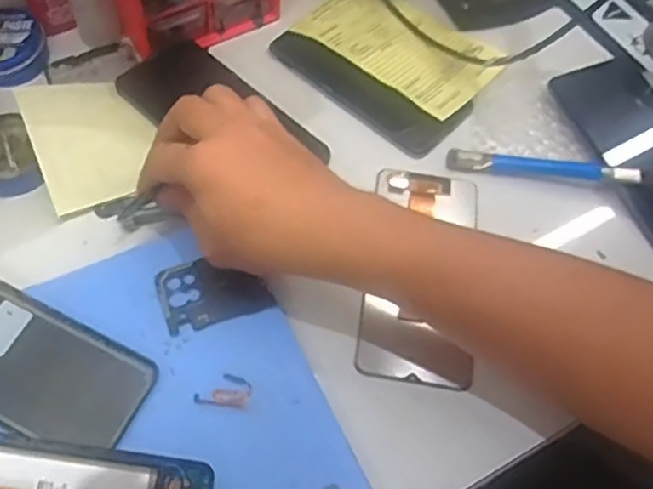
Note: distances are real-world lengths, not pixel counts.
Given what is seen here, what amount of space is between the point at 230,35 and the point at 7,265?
0.263 meters

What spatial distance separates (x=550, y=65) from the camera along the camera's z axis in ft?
1.900

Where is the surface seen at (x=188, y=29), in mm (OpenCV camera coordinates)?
(-115, -179, 554)

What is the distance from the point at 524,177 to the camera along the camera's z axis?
0.505 meters

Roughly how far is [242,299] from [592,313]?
0.675ft

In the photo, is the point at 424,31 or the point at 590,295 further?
the point at 424,31

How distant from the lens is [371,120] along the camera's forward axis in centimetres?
52.6

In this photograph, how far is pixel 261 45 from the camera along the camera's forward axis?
556 millimetres

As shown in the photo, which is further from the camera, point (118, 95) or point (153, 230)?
point (118, 95)

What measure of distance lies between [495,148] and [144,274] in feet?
0.895

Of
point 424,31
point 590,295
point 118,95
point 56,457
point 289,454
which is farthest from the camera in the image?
point 424,31

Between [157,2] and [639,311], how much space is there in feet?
1.290

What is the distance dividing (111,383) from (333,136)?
0.242 metres

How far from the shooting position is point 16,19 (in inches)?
20.50

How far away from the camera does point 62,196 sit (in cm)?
45.7

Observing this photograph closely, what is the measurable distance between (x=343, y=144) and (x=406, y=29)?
0.450 ft

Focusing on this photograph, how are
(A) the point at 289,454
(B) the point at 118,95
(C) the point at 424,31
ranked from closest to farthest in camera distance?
(A) the point at 289,454, (B) the point at 118,95, (C) the point at 424,31

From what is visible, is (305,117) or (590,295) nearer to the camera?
(590,295)

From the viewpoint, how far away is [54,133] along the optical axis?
0.469m

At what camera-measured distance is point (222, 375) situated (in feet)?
1.347

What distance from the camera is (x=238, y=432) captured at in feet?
1.290

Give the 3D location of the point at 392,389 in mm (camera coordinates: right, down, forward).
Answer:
(40, 89, 424)

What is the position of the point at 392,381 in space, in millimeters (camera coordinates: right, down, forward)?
(40, 85, 426)
